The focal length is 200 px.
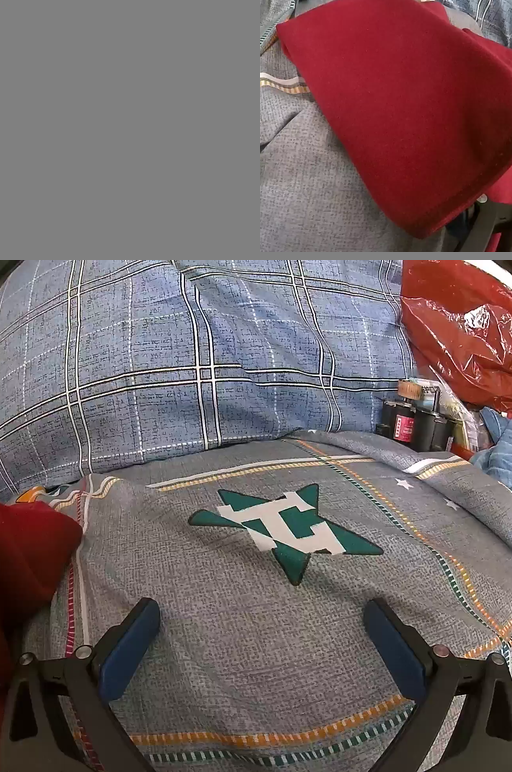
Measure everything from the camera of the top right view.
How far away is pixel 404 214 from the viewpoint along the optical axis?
0.078 metres

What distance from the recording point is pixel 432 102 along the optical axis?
9.3 cm

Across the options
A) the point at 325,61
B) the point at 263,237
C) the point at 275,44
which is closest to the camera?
the point at 263,237

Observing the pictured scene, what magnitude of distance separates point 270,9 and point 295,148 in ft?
0.569

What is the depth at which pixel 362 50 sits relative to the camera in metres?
0.112

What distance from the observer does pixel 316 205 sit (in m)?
0.092

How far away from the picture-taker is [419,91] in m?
0.097

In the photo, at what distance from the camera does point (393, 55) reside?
0.351 ft

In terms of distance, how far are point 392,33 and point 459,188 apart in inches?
3.68

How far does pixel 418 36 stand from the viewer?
0.355 ft

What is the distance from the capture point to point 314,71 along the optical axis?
11.3 centimetres

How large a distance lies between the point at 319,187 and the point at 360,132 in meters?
0.037

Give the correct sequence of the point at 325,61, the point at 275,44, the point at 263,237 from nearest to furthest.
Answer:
the point at 263,237 → the point at 325,61 → the point at 275,44

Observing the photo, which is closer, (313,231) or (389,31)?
(313,231)

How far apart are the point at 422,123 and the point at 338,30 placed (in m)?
0.087

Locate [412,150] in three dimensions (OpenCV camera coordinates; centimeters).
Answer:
(1.2, 1.1, 8.7)

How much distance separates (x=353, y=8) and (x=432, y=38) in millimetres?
72

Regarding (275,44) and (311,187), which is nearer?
(311,187)

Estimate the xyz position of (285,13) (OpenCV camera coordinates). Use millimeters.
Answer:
(-106, -125, 172)

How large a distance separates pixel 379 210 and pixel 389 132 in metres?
0.043

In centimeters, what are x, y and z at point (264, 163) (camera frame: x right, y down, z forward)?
(-6.1, 2.2, 8.8)

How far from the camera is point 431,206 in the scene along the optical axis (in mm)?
76
